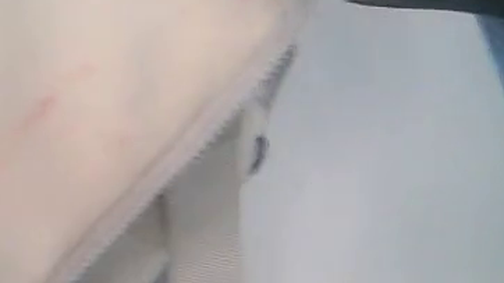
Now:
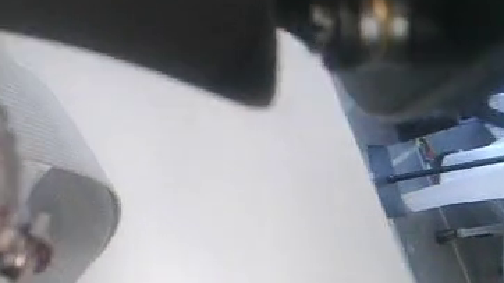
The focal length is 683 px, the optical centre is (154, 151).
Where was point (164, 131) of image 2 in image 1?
[375, 136]
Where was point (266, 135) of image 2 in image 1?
[452, 148]
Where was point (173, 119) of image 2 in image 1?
[381, 127]
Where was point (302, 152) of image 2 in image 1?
[483, 165]
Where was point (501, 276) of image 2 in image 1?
out of view
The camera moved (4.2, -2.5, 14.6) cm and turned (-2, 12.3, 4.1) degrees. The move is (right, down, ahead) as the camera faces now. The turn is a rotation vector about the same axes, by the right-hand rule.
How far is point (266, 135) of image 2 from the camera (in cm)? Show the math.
Same point in image 1: (452, 148)
Lens distortion: small
With the camera's turn undone = (452, 148) rotated by (2, -12.3, -4.1) degrees = (289, 110)
Disparity in y = 110 - 135 = -25 px
Pixels from centre = 110 - 151 = -41 px
Depth = (focal length * move down - pixels from centre * move ahead) / disparity = (683 * (-2.5) - (-41) * 14.6) / (-25) = (-1707.5 - (-598.6)) / (-25) = -1108.9 / (-25) = 44.4 cm
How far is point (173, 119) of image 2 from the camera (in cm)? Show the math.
Same point in image 1: (381, 127)
Lens distortion: small
With the camera's turn undone = (381, 127) rotated by (2, -12.3, -4.1) degrees = (224, 94)
Disparity in x = 224 - 173 = 51 px
Pixels from centre = 224 - 154 = 70 px
Depth = (focal length * move right - pixels from centre * move ahead) / disparity = (683 * 4.2 - 70 * 14.6) / 51 = (2868.6 - 1022) / 51 = 1846.6 / 51 = 36.2 cm
